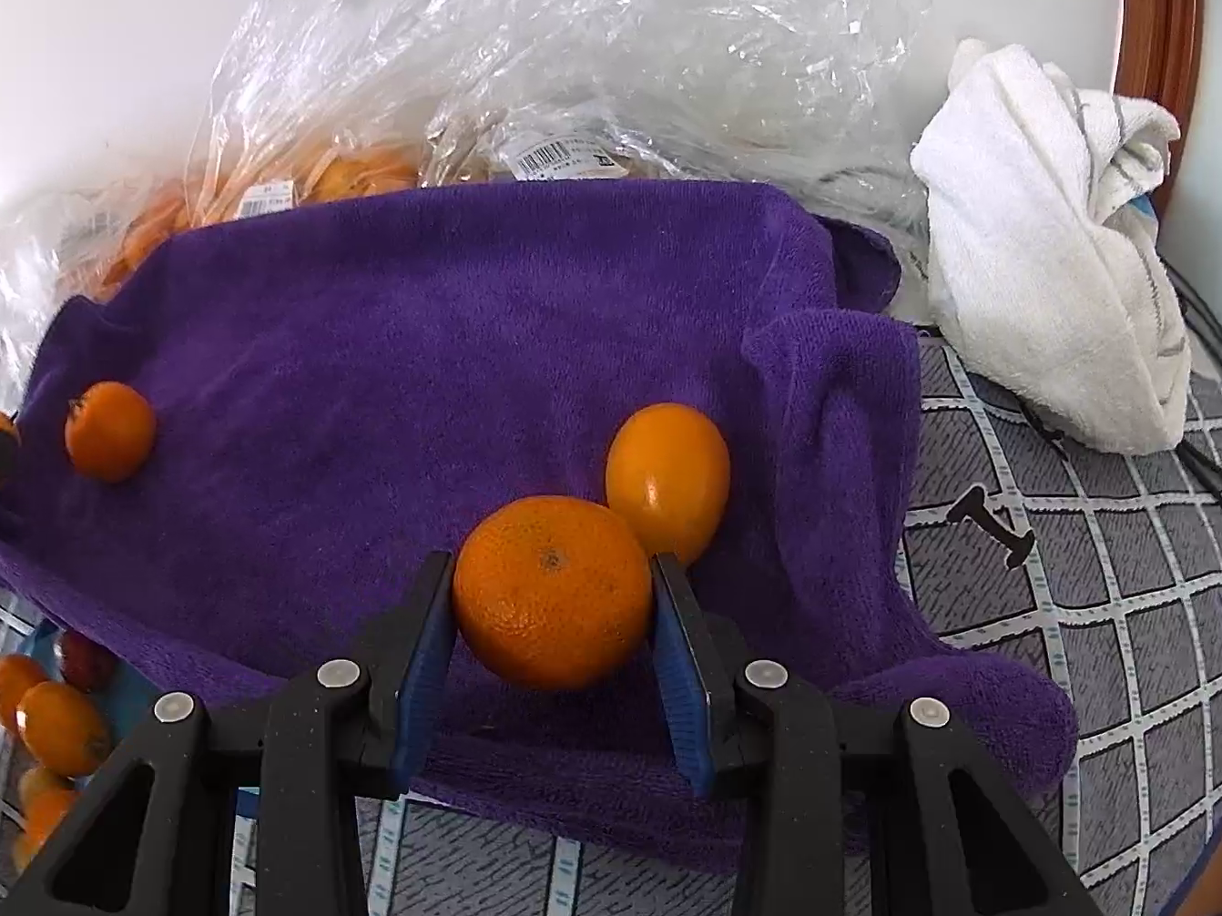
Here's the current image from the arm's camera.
Width of the larger orange @ [553, 587] please.
A. 3.7 cm
B. 8.0 cm
=> A.
Give me the direct distance from the larger orange @ [553, 587] to the purple towel @ [356, 378].
A. 13.4 cm
B. 7.4 cm
C. 2.2 cm
D. 4.1 cm
=> A.
Camera distance of the small oval orange fruit @ [669, 456]?
A. 7.8 cm
B. 4.8 cm
C. 2.9 cm
D. 12.7 cm
=> D.
Figure out whether the purple towel or the larger orange @ [553, 587] is nearer the camera.
A. the purple towel
B. the larger orange
=> B.
